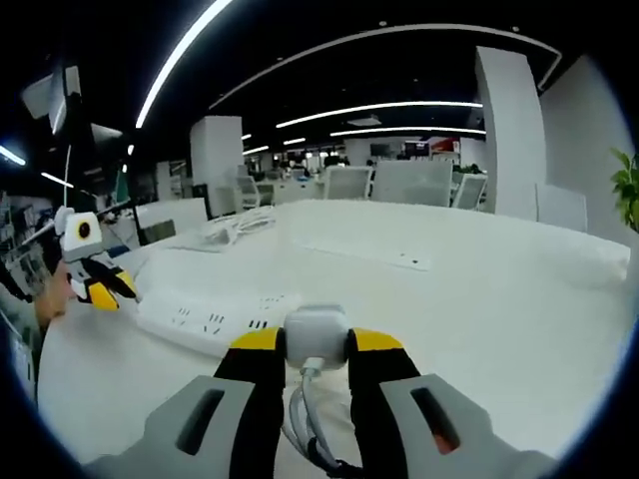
Query: Please compare the spot at pixel column 444, row 213 and the spot at pixel column 344, row 290 and say which is nearer to the camera.
Options: the spot at pixel column 444, row 213 | the spot at pixel column 344, row 290
Result: the spot at pixel column 344, row 290
Query: If you stretched a string from the spot at pixel column 344, row 290 straight to the spot at pixel column 176, row 371, how long would it be?
Options: 39 cm | 68 cm | 22 cm | 13 cm
Result: 22 cm
Query: Tell me how far into the scene the spot at pixel column 398, row 170 sits, measured from the camera.
Options: 49 cm | 100 cm
Result: 100 cm
Query: In this picture, how far from the camera is the spot at pixel column 372, row 290?
Options: 27 cm | 45 cm
Result: 27 cm
Query: is the spot at pixel column 271, row 289 closer than 40 cm to the camera
Options: Yes | No
Result: Yes
Query: What distance is the spot at pixel column 237, row 193 from the camera at?
Options: 842 cm | 536 cm | 218 cm | 342 cm
Result: 342 cm
Query: please estimate depth for the spot at pixel column 176, row 371
Options: 52 cm | 13 cm | 26 cm
Result: 13 cm
Query: How far is the spot at pixel column 398, row 170 located from the spot at pixel column 444, row 213?
Options: 41 cm | 66 cm
Result: 41 cm
